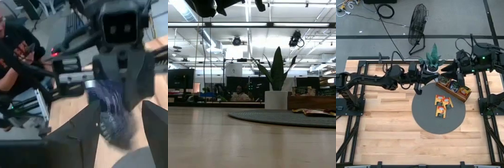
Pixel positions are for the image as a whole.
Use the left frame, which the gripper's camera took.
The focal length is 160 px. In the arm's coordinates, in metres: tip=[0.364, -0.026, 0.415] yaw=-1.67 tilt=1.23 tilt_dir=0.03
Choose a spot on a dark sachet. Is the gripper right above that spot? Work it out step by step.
Dark sachet: pixel (109, 103)
Where the gripper would land: (134, 131)
Gap right in the image ≈ -0.014 m
Gap up in the image ≈ 0.019 m
Image right, in the arm's axes = (cos(yaw), sin(yaw)) = (cos(-1.67), sin(-1.67)) = (-0.099, -0.995)
Image up, in the arm's axes = (-sin(yaw), cos(yaw)) = (0.995, -0.099)
Move = gap right * image right + gap up * image up = -0.014 * (-0.099, -0.995) + 0.019 * (0.995, -0.099) = (0.020, 0.012) m
New position = tip + move = (0.364, -0.026) + (0.020, 0.012) = (0.384, -0.014) m
Length of the move = sqrt(0.020^2 + 0.012^2) = 0.023 m
Lined up (within 0.02 m)? 0.023 >= 0.02, so no
